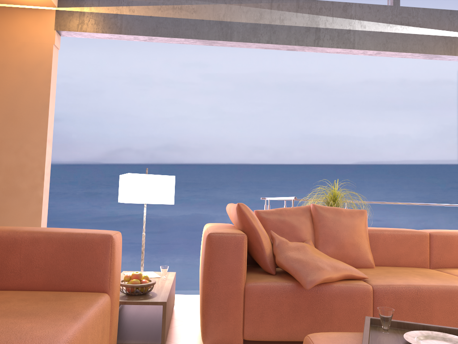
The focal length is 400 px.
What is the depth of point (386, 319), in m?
1.512
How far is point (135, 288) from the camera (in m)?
2.372
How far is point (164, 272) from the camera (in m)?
2.812
